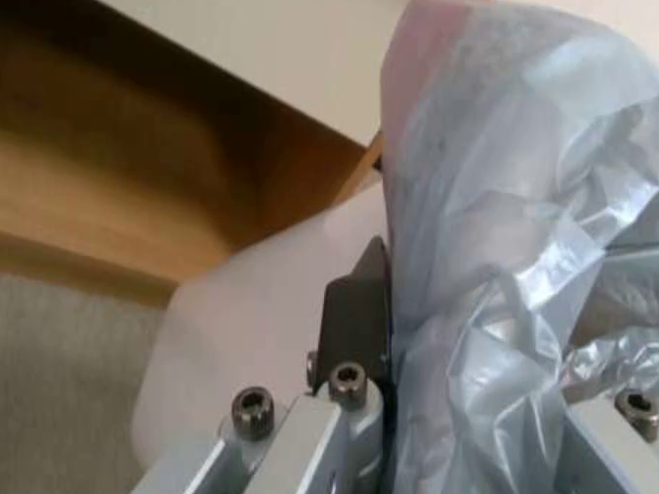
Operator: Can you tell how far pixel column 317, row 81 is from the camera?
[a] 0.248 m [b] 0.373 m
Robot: b
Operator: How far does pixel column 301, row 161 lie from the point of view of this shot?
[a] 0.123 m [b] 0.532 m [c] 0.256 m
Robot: b
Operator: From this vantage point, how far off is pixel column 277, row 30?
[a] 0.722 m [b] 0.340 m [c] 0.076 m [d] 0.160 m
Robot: b
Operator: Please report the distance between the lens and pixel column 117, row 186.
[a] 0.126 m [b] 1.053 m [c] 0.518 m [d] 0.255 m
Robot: c
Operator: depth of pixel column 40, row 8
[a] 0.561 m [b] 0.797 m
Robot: a
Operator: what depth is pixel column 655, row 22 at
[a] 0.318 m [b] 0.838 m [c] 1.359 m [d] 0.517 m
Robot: b
